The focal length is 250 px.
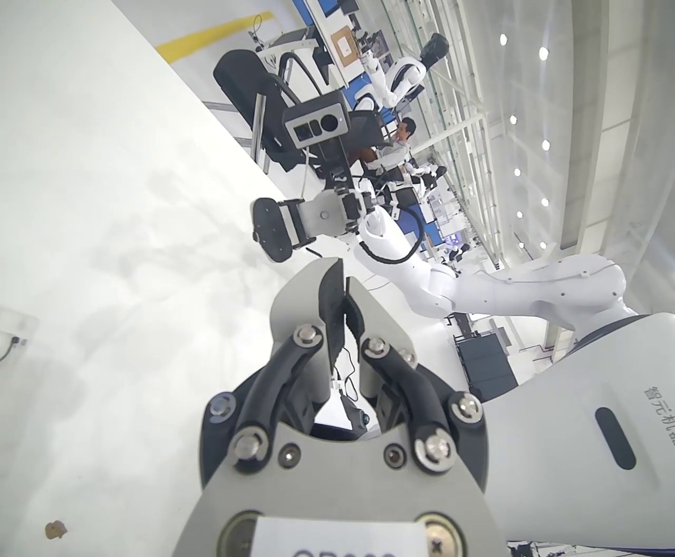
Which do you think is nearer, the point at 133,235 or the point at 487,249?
the point at 133,235

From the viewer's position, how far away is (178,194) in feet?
1.09

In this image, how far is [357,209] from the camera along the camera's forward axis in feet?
0.89

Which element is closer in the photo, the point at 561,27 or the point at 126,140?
the point at 126,140

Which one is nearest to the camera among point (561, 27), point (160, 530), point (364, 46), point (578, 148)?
point (160, 530)

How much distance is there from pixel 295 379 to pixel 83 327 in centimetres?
23.7

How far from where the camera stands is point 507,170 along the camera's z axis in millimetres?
5315

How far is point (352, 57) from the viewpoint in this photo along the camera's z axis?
6.368ft

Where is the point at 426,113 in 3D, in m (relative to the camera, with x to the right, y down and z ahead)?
(1.802, -3.604, 5.380)

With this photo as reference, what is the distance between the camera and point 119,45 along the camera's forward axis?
31.4 centimetres

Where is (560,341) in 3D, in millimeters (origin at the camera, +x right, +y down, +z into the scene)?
(4757, 1368, 5316)

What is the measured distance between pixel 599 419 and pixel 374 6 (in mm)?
6305

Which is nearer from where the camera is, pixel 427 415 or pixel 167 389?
pixel 427 415

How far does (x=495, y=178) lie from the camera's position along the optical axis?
215.10 inches

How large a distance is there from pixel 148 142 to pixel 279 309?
367 mm

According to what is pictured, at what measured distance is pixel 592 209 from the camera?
4114 millimetres

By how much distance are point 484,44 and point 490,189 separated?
2.72 meters

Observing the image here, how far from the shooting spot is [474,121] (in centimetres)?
492.4

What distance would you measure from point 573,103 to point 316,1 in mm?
4227

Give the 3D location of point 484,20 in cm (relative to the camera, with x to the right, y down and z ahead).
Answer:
(235.1, -433.4, 382.2)

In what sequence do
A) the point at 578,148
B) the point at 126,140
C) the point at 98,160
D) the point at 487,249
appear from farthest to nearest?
the point at 487,249, the point at 578,148, the point at 126,140, the point at 98,160

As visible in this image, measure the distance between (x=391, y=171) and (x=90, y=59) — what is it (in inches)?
142.48

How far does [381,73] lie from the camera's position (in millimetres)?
1872
